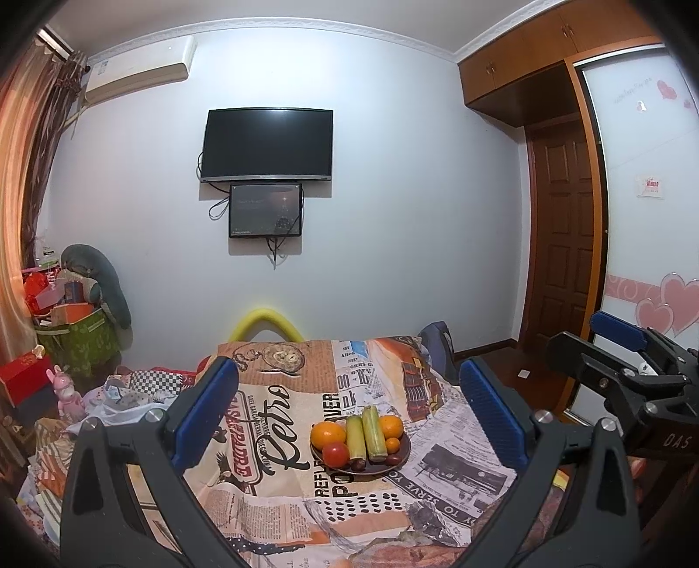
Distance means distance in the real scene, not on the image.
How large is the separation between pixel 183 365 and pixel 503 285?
2.462 m

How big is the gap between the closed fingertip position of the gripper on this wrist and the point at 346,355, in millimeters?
708

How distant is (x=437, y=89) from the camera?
1547 mm

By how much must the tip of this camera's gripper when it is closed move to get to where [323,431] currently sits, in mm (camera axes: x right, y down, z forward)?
(-49, 237, 304)

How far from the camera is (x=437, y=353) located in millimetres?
1584

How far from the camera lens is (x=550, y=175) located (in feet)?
5.259

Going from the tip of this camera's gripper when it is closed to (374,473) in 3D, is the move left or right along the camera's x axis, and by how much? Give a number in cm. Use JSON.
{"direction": "right", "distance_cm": 4.0}

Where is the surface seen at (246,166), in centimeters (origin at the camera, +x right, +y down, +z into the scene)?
(-55.4, -60.9, 125.8)

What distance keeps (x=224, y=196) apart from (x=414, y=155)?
3.953 ft

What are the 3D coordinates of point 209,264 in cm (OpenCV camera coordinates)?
(-78.6, -9.5, 135.5)

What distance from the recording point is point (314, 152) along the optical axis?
135.4 cm

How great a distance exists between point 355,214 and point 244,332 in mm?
940

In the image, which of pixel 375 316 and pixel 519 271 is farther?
pixel 519 271

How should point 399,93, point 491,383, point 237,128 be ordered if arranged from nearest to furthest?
point 491,383
point 237,128
point 399,93

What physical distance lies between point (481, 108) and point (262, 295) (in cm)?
211.3

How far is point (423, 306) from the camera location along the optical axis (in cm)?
179.2

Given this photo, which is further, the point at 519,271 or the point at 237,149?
the point at 519,271

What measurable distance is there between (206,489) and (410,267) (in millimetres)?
1609

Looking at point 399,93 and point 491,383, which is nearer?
point 491,383

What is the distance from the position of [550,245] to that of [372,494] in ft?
7.117

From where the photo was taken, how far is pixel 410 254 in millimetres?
1693

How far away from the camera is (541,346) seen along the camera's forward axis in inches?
70.78

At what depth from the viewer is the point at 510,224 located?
76.01 inches

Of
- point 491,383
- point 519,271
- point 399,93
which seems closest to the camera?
point 491,383

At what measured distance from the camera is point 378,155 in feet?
5.000

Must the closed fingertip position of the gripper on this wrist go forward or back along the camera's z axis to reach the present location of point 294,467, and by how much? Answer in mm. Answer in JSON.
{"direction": "forward", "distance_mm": 257}

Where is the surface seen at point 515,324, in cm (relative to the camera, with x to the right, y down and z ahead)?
(151.4, 39.7, 211.0)
